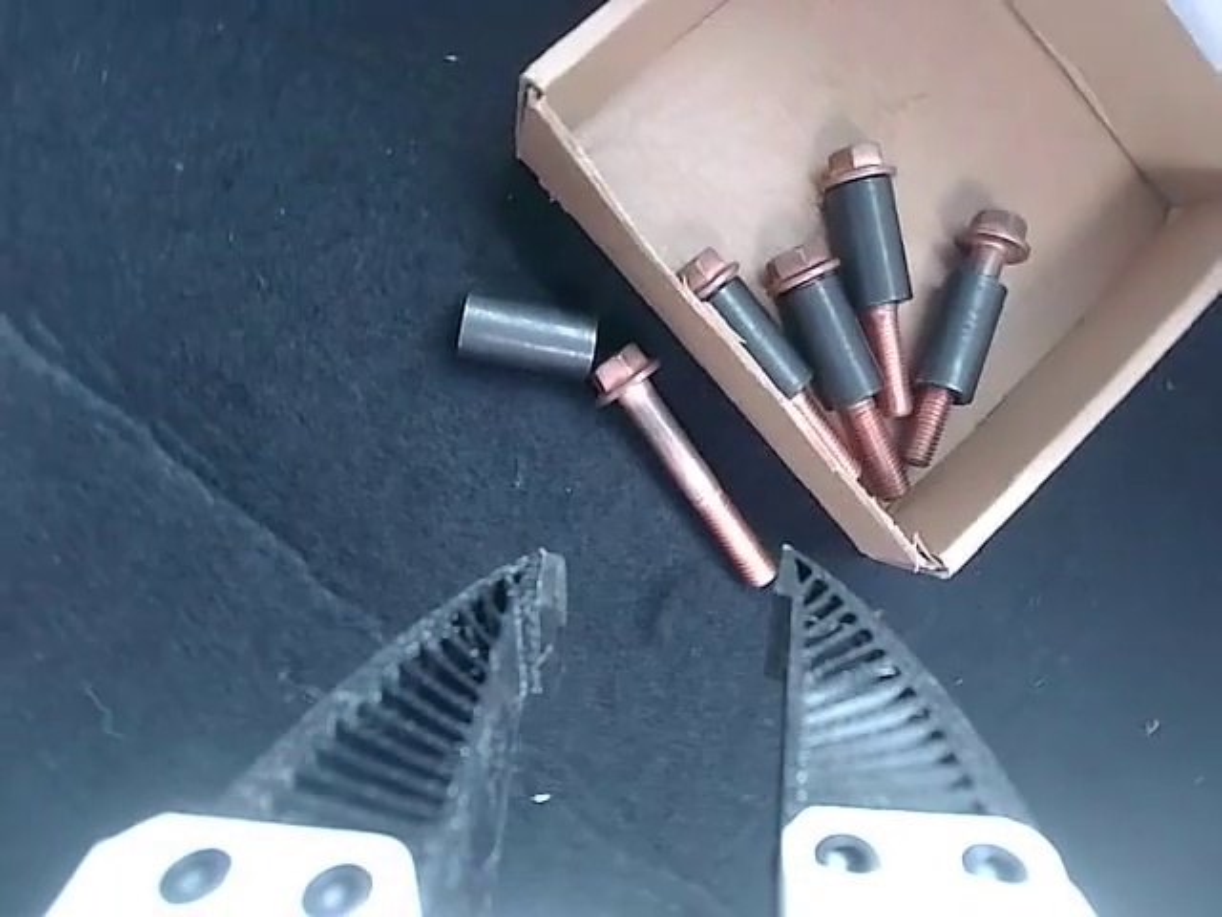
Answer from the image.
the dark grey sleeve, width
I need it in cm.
1.7 cm
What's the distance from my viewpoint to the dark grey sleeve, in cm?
22.0 cm
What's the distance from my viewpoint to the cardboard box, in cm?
25.2 cm
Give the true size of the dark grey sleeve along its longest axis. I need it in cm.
3.5 cm
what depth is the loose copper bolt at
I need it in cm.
23.3 cm
